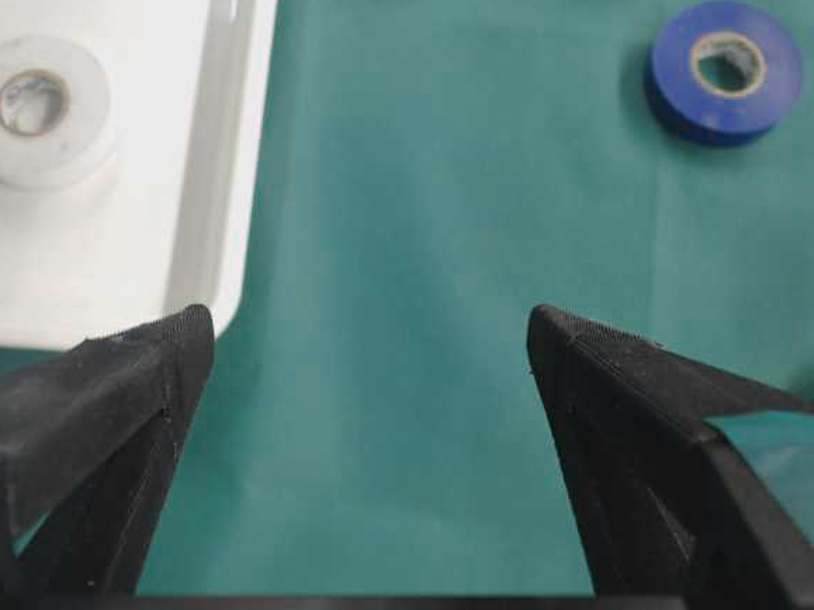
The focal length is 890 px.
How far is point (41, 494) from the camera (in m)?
0.101
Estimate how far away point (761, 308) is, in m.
0.432
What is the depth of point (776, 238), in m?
0.442
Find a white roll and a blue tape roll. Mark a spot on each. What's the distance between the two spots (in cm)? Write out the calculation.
White roll: at (34, 120), depth: about 45.1 cm
Blue tape roll: at (706, 113), depth: about 44.3 cm
Difference across the image: about 33.7 cm
Depth difference = 45.1 - 44.3 = 0.8 cm
Total distance = sqrt(difference across the image^2 + depth difference^2) = sqrt(33.7^2 + 0.8^2) = 33.7 cm
